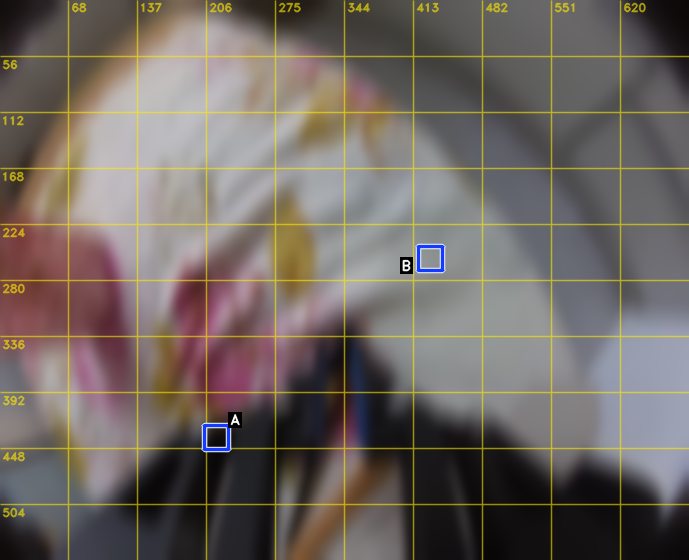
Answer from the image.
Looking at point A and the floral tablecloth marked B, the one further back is the floral tablecloth marked B.
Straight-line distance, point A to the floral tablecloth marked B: 0.114 m.
